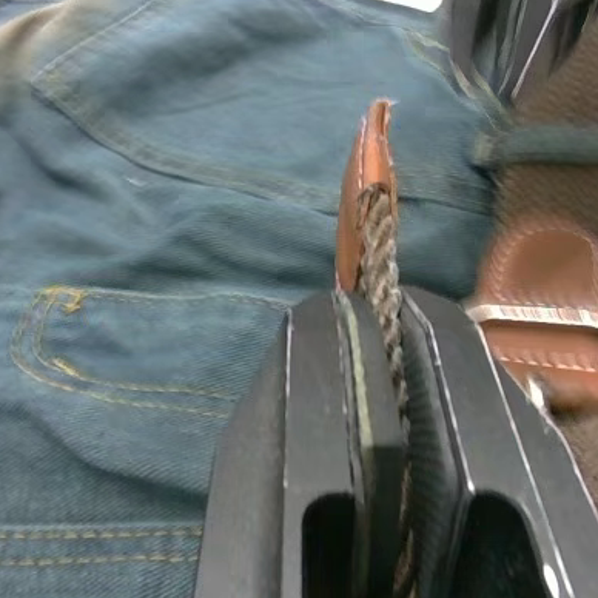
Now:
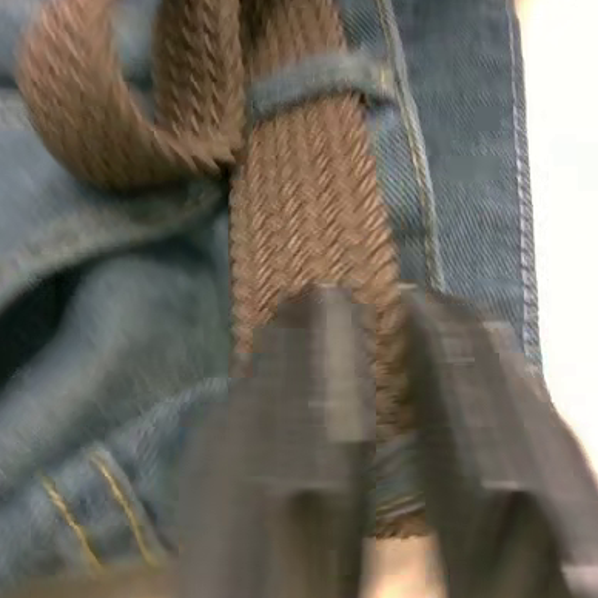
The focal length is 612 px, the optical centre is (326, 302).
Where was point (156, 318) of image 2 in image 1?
out of view
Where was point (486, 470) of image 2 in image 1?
moved
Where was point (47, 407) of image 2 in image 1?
out of view
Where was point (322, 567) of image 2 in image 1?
on the gripper
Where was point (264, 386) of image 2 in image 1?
moved
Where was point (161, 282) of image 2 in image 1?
out of view
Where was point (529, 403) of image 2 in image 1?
on the gripper
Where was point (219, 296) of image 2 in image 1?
out of view
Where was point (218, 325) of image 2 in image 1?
out of view
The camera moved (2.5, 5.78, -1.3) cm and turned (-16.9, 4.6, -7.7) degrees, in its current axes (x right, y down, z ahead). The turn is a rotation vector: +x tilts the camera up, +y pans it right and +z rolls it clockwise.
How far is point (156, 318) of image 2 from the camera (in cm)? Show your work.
In image 1: out of view, so can't triangulate
Depth: about 10.5 cm
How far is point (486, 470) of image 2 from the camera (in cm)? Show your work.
In image 1: it moved, so can't triangulate
Depth: about 6.0 cm
